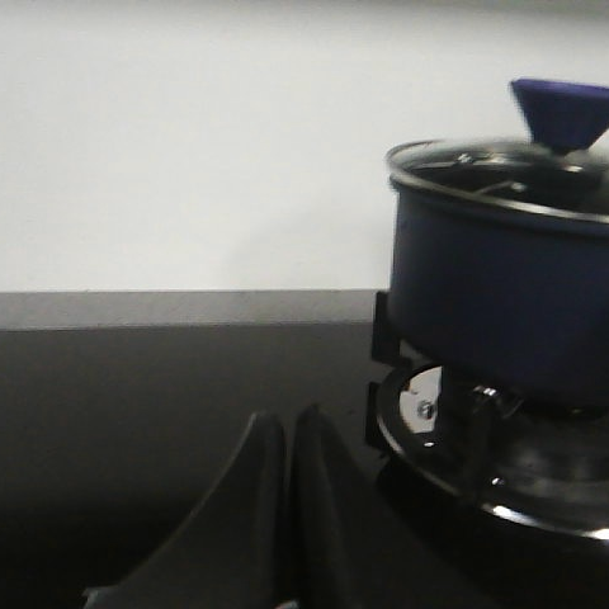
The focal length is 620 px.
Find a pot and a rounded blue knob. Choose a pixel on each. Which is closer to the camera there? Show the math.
Pot: at (546, 259), depth ≈ 25.7 cm
Rounded blue knob: at (567, 114), depth ≈ 28.8 cm
Comparison: 25.7 < 28.8
Closer to the camera: pot
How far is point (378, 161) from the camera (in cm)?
57.0
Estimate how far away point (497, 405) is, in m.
0.281
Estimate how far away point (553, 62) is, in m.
0.566
